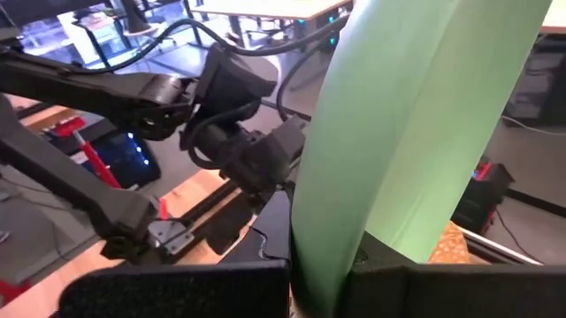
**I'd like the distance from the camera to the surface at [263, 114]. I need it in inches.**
103

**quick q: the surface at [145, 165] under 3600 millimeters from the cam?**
yes

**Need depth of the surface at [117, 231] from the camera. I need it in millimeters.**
425

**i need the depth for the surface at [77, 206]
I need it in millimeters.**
411

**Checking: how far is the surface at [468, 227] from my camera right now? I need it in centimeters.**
127

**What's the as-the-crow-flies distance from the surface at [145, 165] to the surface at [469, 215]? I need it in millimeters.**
1935

